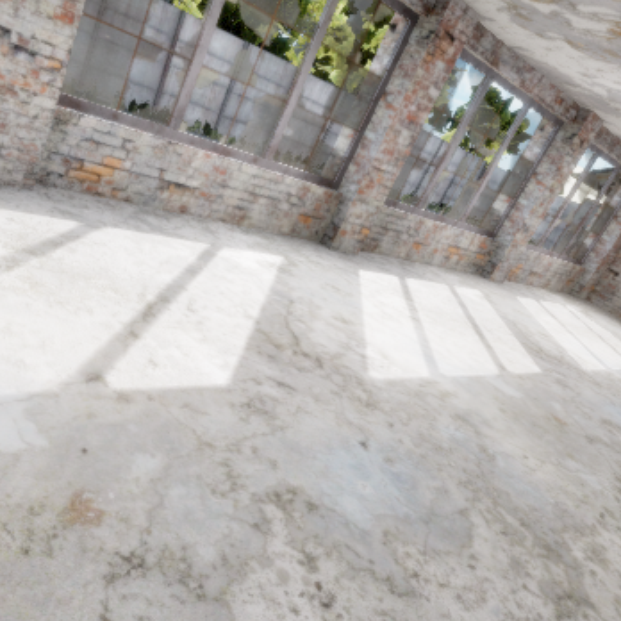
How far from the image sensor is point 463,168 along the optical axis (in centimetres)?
3570

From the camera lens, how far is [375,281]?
7068 millimetres

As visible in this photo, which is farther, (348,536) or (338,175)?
(338,175)

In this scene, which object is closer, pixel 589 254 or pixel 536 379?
pixel 536 379

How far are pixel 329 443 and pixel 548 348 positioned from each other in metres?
5.53

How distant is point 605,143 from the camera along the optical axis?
11.3 meters

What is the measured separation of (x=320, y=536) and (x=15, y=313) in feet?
6.26

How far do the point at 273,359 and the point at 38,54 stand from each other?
2.93m

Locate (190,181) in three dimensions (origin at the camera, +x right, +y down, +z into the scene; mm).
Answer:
(-1277, -1347, 5842)

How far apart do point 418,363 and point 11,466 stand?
3651mm

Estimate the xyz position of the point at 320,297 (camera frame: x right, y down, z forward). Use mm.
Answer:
(66, -126, 5504)

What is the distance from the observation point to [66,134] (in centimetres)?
477

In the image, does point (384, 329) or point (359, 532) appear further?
point (384, 329)

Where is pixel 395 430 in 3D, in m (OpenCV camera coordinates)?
(0.51, 0.76, 3.67)

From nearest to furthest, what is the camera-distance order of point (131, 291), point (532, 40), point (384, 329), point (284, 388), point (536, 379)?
point (284, 388)
point (131, 291)
point (384, 329)
point (536, 379)
point (532, 40)

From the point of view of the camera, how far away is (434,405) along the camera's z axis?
14.2 feet

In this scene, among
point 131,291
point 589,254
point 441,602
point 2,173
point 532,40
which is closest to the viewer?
point 441,602

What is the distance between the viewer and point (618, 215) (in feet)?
45.3

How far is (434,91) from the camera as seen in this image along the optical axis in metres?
7.22

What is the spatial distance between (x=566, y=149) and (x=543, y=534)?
8411mm

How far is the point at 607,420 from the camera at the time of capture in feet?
19.7

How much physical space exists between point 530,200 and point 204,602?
999cm

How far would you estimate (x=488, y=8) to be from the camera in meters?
6.60
